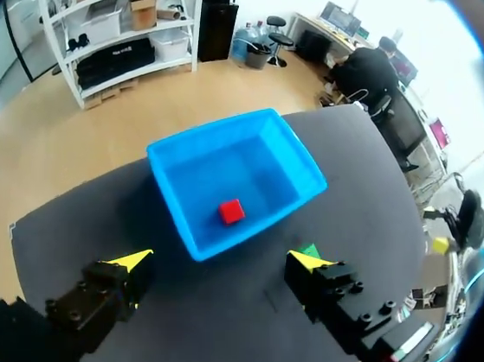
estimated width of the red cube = 3 cm
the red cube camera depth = 25 cm
